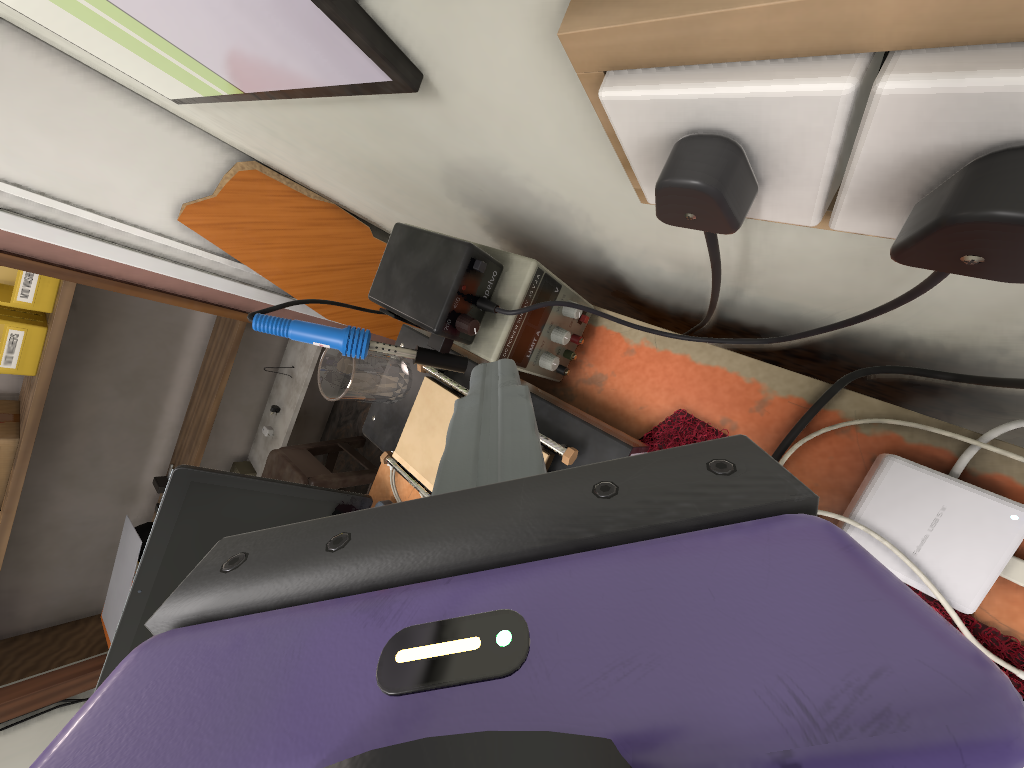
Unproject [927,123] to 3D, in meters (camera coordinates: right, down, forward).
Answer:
(0.115, -0.072, 0.103)

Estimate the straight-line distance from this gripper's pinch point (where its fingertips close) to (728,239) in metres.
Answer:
0.216

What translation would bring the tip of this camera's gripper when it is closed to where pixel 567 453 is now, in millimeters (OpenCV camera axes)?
(56, 62, 144)

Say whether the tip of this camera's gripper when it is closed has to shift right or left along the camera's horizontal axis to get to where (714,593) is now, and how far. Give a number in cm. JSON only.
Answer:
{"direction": "right", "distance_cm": 3.2}

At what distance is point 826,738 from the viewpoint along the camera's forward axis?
33 millimetres

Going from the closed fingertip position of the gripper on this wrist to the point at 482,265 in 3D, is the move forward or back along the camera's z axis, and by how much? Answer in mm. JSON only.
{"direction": "forward", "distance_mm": 116}

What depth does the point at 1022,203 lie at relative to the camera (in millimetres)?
95

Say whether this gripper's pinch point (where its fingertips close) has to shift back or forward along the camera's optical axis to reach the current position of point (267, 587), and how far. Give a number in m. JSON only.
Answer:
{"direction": "back", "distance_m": 0.122}

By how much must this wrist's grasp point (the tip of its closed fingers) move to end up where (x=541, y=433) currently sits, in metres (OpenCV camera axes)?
(0.035, 0.047, 0.168)

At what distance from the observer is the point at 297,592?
0.061m

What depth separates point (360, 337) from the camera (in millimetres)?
294

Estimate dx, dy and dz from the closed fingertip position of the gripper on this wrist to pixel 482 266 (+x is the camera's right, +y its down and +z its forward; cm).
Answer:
(-1.7, -9.5, 11.7)

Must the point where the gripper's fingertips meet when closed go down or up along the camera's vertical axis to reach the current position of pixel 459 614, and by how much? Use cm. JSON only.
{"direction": "down", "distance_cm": 3.1}

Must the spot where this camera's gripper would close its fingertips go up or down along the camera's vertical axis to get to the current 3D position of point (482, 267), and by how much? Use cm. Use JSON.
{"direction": "up", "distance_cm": 9.4}

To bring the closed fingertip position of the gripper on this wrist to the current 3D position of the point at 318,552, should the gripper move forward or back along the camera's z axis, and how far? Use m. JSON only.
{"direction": "back", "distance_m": 0.117}

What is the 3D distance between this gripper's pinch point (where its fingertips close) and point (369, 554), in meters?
0.125

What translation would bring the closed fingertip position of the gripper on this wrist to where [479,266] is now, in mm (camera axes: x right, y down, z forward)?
(-19, -94, 115)
